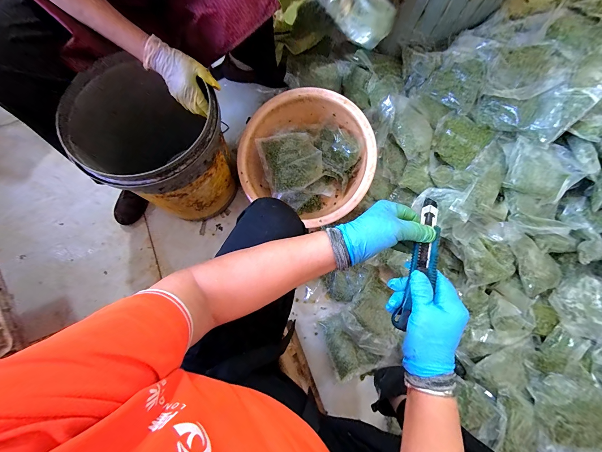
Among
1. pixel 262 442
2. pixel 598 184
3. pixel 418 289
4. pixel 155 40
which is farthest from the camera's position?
pixel 598 184

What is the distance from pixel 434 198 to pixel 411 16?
1.894ft

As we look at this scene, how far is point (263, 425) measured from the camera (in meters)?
0.292

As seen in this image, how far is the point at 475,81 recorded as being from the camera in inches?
31.21

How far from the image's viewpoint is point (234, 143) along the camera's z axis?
0.914 metres

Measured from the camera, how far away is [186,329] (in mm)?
265

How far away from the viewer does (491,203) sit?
71.1 centimetres

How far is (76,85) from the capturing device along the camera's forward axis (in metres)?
0.527

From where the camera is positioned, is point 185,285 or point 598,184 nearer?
point 185,285

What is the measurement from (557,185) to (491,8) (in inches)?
25.46

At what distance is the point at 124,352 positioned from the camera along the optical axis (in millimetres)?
208

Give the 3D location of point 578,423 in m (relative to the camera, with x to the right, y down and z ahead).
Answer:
(0.649, 0.463, 0.600)

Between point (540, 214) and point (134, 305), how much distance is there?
38.67 inches

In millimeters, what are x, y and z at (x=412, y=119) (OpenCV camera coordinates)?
(338, -322, 776)

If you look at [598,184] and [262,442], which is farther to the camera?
[598,184]

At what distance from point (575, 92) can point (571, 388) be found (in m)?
0.742

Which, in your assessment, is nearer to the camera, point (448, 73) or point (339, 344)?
point (339, 344)

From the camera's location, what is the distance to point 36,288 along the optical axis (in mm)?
806

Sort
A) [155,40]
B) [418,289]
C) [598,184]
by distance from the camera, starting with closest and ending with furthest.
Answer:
[418,289], [155,40], [598,184]

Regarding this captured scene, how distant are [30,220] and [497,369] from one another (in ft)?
4.746

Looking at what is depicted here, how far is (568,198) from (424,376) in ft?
2.768

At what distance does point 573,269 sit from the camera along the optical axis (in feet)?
2.408

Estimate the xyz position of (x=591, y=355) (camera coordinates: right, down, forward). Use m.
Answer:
(0.734, 0.327, 0.648)
